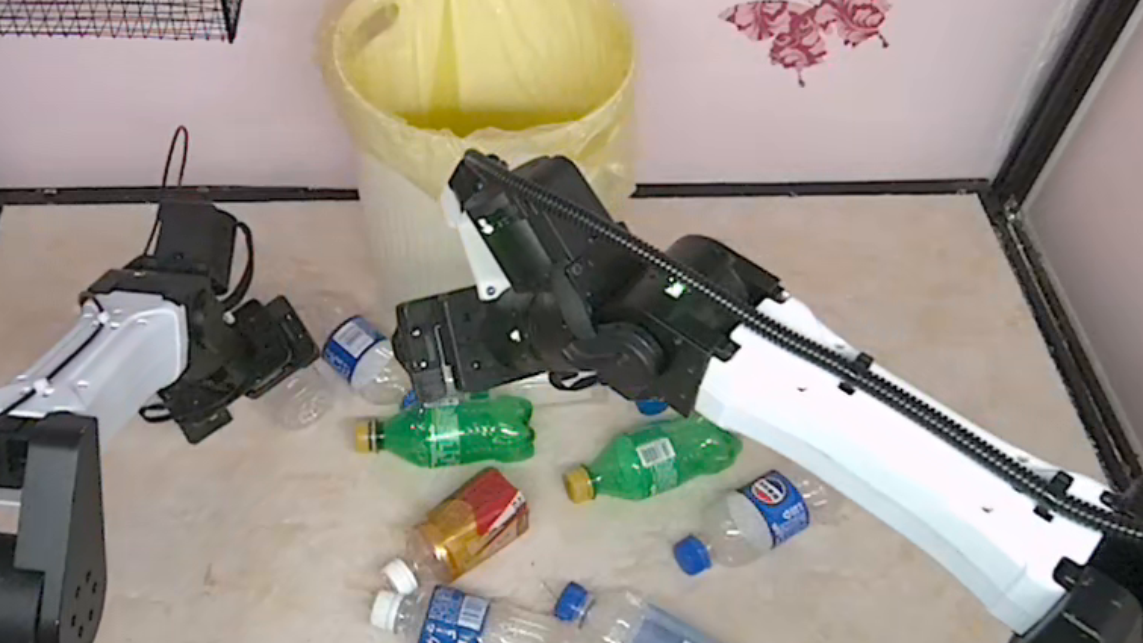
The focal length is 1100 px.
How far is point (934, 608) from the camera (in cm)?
92.9
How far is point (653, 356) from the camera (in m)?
0.546
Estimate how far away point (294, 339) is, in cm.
92.7
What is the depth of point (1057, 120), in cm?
117.2
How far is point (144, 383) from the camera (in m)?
0.679
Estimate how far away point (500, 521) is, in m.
0.920
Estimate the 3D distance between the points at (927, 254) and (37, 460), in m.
0.982
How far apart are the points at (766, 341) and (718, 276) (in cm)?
4.7
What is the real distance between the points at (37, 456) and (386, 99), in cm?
65.4
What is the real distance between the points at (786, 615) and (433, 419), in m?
0.342
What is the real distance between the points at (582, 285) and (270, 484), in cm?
50.9
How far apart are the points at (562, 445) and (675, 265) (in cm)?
50.9
